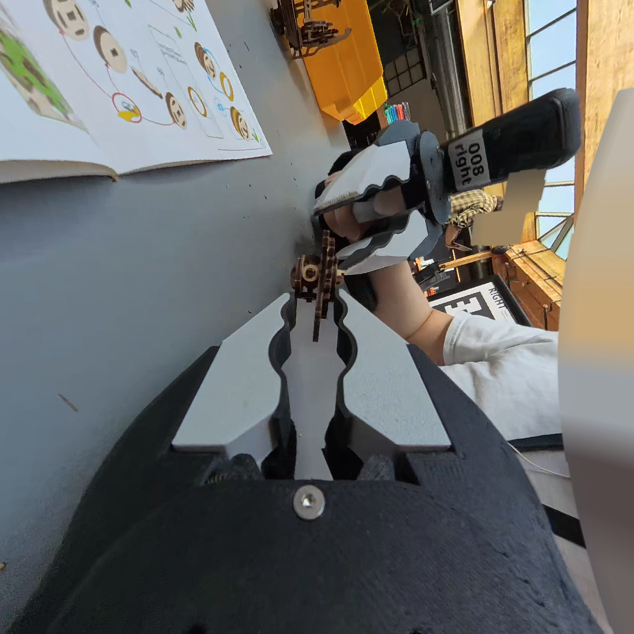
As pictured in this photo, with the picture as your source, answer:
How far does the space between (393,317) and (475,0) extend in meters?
7.888

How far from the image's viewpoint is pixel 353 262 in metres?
0.157

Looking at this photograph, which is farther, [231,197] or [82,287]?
[231,197]

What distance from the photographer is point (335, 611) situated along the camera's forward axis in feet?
0.126

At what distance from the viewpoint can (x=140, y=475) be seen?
0.058 m

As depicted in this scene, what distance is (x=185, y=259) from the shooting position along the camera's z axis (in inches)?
4.64

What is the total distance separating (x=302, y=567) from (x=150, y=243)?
0.366ft

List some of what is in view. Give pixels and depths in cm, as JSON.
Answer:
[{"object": "gear assembly", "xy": [319, 281], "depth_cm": 13.1}]

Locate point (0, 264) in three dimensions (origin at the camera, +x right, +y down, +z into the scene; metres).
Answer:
(-0.079, -0.013, 0.066)

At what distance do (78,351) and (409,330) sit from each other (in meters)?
0.401

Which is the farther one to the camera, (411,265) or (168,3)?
(411,265)

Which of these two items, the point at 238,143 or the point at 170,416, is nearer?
the point at 170,416

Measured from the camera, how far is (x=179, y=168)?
0.416 feet

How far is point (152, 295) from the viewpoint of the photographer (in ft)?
0.329

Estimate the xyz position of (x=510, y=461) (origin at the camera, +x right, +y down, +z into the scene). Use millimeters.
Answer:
(44, 33, 60)

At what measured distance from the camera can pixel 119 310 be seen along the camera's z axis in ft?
0.291

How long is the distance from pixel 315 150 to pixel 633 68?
4575mm

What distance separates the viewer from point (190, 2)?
16.5cm
